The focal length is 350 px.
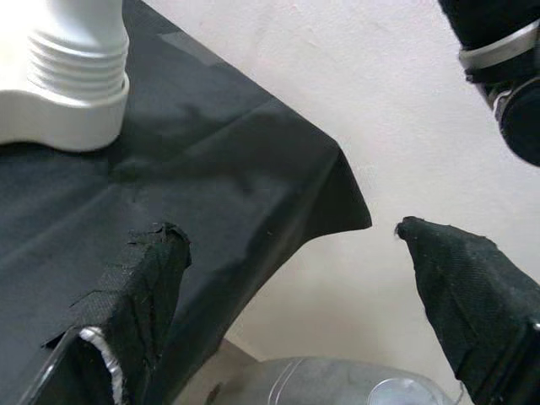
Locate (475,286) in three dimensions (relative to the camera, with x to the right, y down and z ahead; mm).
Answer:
(43, 18, 71)

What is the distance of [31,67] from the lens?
0.193 m

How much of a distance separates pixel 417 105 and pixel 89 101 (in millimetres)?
350

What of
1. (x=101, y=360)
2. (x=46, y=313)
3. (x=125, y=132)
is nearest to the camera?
(x=101, y=360)

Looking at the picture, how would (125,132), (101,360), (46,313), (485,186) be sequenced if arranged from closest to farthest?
(101,360)
(46,313)
(125,132)
(485,186)

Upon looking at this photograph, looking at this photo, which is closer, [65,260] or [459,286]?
[459,286]

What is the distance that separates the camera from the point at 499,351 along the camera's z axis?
64 mm

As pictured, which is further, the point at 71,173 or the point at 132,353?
the point at 71,173

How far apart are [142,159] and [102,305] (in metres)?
0.211

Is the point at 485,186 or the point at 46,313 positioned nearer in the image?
the point at 46,313

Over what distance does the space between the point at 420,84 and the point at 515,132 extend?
0.243 m

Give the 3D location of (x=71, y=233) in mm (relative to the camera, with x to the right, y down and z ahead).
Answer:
(-115, 19, 195)

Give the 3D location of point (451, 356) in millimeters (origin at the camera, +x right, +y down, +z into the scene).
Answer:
(41, 35, 76)

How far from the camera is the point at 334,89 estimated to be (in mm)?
440

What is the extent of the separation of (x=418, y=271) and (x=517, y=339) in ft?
0.115

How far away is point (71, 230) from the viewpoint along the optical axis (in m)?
0.196

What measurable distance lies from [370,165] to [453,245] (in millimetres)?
408

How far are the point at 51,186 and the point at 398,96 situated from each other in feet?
1.212

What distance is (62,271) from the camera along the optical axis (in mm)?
179

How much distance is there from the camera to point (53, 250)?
0.185 meters

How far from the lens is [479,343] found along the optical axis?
0.069 m

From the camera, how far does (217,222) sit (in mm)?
253

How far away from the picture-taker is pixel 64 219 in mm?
199
